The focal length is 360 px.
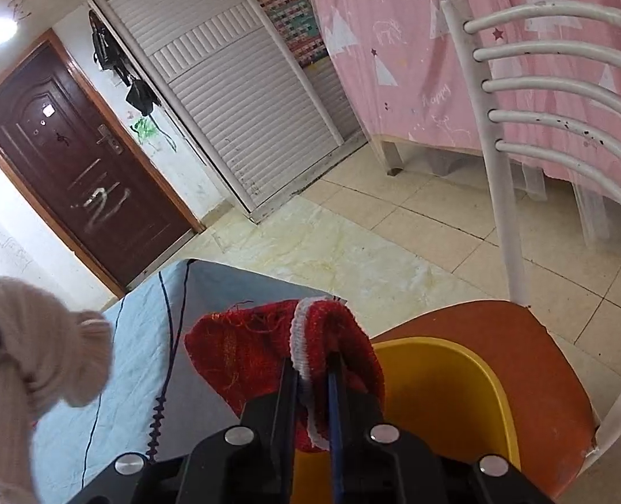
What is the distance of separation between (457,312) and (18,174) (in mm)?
2788

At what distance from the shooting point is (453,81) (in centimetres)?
106.2

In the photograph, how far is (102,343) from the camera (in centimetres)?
14.0

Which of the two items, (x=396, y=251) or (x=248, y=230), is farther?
(x=248, y=230)

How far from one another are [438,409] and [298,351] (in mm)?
264

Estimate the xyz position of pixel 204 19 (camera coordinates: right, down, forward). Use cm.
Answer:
(-59.6, -133.2, 163.0)

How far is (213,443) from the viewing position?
2.80 inches

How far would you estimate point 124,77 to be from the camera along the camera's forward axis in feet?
5.527

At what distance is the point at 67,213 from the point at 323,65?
2.074 m

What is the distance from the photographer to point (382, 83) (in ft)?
4.488

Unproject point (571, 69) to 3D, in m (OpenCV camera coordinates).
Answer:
(0.691, -0.507, 0.661)

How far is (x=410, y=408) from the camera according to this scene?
316 mm

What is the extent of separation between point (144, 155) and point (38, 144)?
84.8 cm

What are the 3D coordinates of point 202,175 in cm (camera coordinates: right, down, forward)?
(-80.4, -58.1, 253.7)

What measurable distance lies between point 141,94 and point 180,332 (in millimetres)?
1863

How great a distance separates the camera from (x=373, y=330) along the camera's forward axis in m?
1.137

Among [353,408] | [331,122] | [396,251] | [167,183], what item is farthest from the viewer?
[167,183]

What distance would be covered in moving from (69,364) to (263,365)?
82mm

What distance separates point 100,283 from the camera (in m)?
2.422

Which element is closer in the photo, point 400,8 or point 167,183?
point 400,8

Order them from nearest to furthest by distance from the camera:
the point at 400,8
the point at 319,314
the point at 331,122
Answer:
the point at 319,314 < the point at 400,8 < the point at 331,122

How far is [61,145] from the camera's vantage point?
200.0 cm

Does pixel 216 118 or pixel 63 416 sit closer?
pixel 63 416
